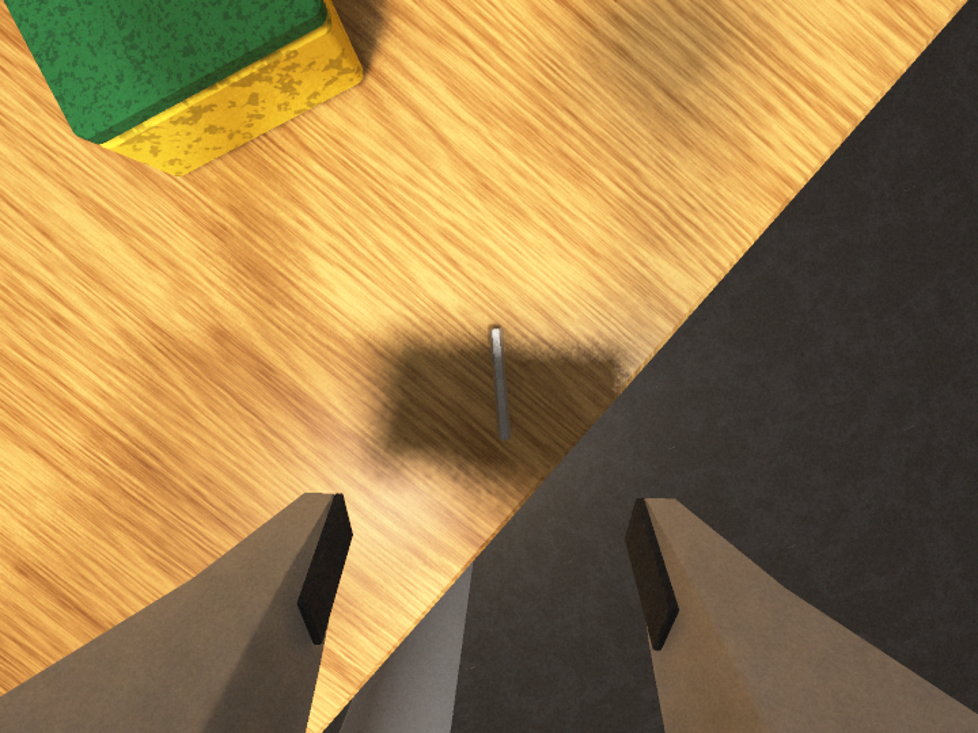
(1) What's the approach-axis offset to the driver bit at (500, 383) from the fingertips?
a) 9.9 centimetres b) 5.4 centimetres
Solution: b) 5.4 centimetres
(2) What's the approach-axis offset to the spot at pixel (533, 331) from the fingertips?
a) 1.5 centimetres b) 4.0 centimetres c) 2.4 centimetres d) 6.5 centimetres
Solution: d) 6.5 centimetres
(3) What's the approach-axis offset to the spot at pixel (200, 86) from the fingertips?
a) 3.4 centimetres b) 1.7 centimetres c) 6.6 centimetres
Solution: c) 6.6 centimetres
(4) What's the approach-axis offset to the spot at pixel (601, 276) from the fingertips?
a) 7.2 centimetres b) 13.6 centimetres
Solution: a) 7.2 centimetres
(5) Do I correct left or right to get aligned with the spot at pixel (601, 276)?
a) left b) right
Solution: b) right
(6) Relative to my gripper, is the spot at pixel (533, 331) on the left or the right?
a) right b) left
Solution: a) right
